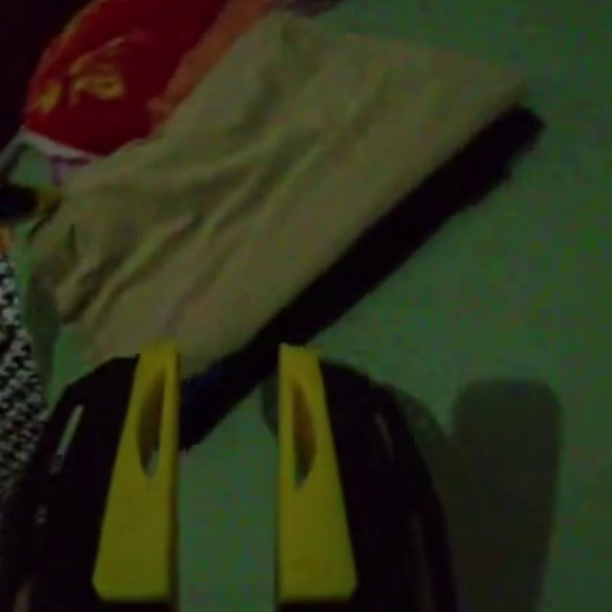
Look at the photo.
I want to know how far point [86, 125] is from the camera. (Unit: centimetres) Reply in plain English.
40.1 centimetres or so.

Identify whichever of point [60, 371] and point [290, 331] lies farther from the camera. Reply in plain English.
I'd go with point [60, 371].

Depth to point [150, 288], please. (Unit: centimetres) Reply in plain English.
Estimated at 27.9 centimetres.

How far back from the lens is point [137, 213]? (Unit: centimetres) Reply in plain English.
Its depth is about 28.5 centimetres.

